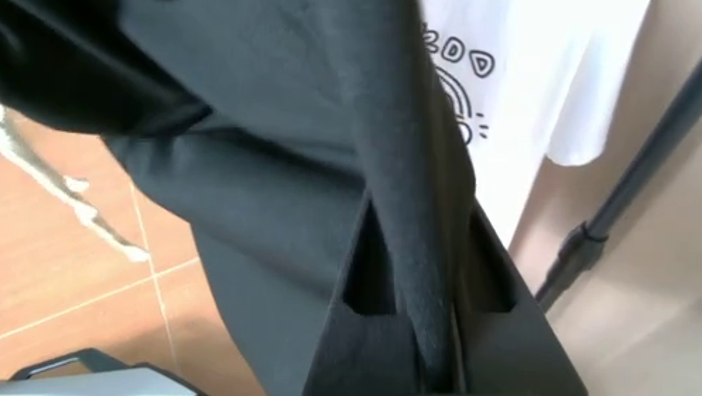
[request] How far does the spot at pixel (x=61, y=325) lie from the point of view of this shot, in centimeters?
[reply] Around 123.2 centimeters.
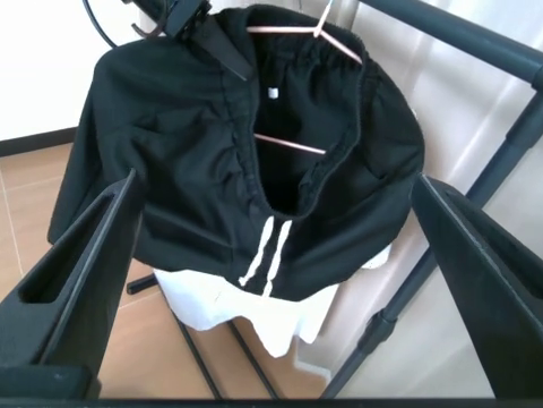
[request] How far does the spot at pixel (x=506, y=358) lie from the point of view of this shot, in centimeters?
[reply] Around 9.6 centimeters.
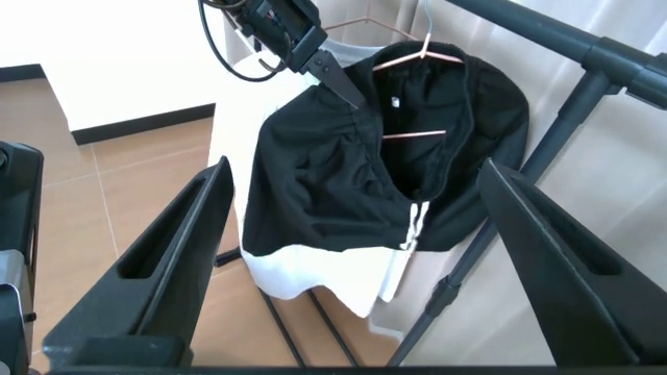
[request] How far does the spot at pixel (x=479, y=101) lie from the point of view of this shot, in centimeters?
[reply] Around 46.4 centimeters.
